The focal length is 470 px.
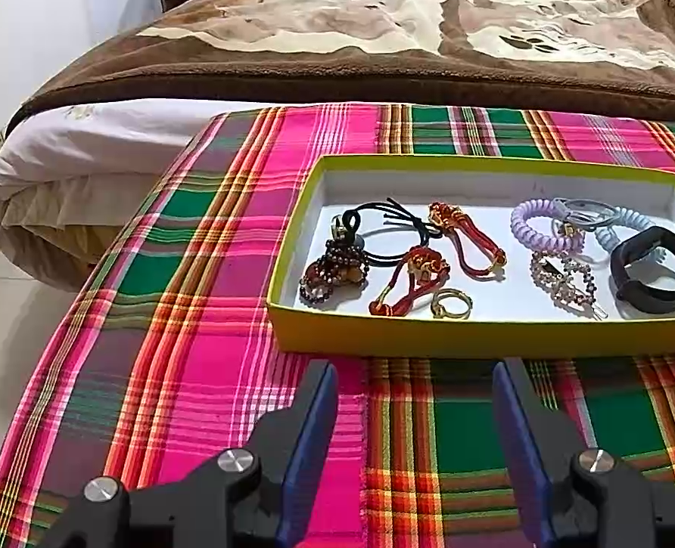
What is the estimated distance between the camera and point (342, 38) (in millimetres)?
826

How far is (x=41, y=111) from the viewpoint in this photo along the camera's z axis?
24.29 inches

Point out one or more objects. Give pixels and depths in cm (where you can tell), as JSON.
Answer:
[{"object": "brown blanket", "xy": [458, 34]}, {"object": "yellow-rimmed white tray", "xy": [511, 334], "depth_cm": 20.5}, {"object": "pale blue coil band", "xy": [627, 218]}, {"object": "black wristband", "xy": [656, 269], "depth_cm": 25.3}, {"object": "black hair tie", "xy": [381, 227]}, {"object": "beaded bracelet", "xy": [331, 269]}]

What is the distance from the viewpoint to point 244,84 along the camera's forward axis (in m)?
0.590

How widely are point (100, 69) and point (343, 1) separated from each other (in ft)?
2.357

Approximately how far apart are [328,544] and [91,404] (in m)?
0.144

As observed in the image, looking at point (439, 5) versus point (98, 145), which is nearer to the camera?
point (98, 145)

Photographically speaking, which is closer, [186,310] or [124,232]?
[186,310]

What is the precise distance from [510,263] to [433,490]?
0.493 feet

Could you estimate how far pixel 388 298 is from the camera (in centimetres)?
25.8

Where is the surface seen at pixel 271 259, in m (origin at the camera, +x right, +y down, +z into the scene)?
(-0.042, -0.009, 0.295)

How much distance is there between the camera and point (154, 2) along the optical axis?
2.006 meters

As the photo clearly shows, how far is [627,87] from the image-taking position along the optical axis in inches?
19.99

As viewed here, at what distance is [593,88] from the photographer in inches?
20.25

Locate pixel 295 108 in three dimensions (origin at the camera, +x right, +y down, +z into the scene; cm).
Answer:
(-4.7, -16.8, 45.7)

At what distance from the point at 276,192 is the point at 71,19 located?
69.78 inches

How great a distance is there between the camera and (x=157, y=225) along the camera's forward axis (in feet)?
1.077

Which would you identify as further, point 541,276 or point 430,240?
point 430,240
